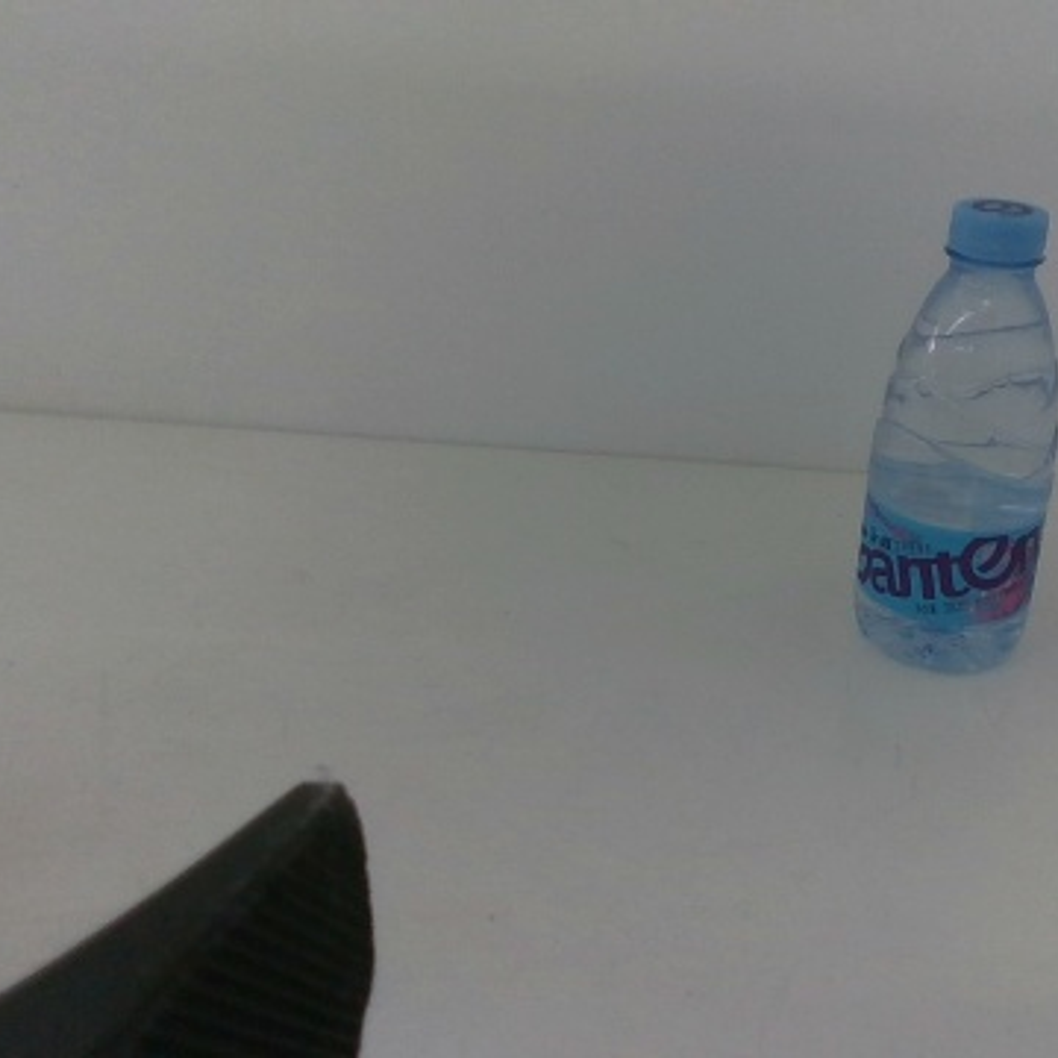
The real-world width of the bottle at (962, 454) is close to 6 cm.
